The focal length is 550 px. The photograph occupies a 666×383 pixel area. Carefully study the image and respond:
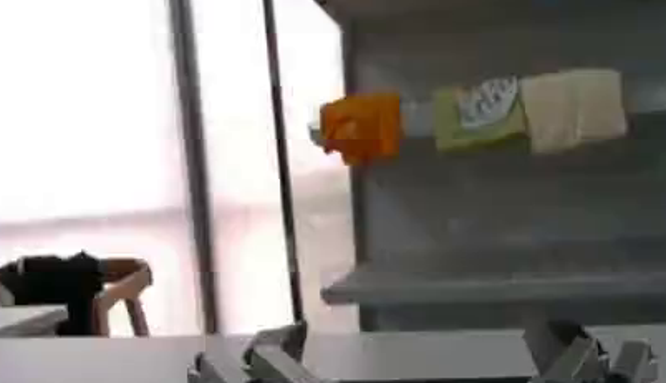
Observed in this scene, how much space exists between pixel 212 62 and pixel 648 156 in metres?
1.47

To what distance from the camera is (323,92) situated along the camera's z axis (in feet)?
6.11

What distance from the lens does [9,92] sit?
94.37 inches

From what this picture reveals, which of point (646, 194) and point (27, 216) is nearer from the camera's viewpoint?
point (646, 194)

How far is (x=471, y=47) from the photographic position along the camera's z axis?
1501 mm

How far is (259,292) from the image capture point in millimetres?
2014

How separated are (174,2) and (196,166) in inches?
23.06

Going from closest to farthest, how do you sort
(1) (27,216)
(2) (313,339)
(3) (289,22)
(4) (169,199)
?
(2) (313,339) → (3) (289,22) → (4) (169,199) → (1) (27,216)

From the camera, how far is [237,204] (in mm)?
2031

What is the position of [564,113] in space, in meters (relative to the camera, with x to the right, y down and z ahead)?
(0.463, -0.157, 1.057)

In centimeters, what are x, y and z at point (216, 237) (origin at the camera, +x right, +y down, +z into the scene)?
(-41.9, 17.1, 207.2)

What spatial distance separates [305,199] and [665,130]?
112.8cm

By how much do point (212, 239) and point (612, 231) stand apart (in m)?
1.37

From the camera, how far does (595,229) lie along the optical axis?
138.2 cm

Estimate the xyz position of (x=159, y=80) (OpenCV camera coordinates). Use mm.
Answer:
(-628, -405, 2137)

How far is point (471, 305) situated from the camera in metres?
1.47

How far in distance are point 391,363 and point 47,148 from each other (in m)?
2.19

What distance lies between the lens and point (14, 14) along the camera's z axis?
236.1 centimetres

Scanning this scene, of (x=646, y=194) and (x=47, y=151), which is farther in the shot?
(x=47, y=151)

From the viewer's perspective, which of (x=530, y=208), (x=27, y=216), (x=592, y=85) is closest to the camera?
(x=592, y=85)

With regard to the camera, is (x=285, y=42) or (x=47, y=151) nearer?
(x=285, y=42)

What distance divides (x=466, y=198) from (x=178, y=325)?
1.28 m

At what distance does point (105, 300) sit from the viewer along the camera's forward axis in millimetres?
1626
